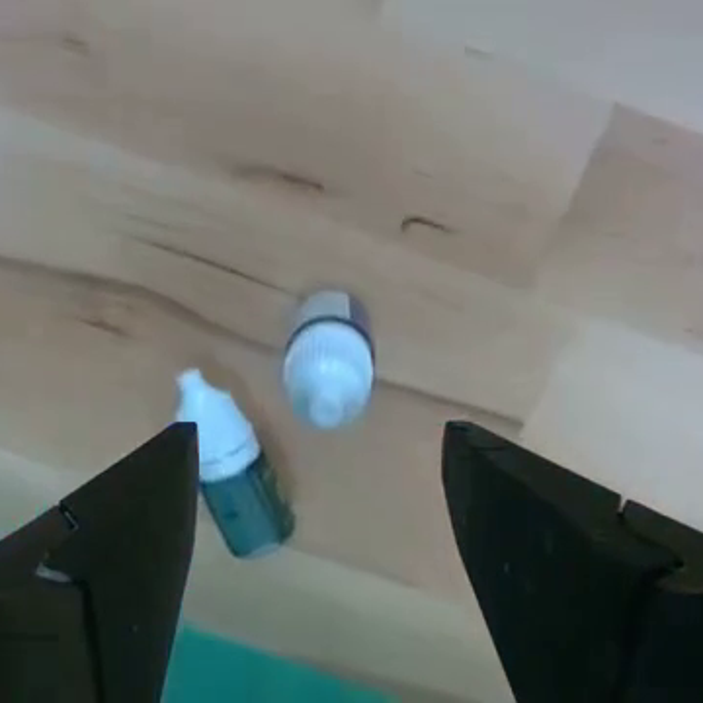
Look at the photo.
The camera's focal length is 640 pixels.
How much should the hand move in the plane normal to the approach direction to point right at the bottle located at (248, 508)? Left 0.6 inches, down 1.4 inches
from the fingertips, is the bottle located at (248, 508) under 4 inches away Yep
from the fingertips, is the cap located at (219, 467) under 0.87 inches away Nope
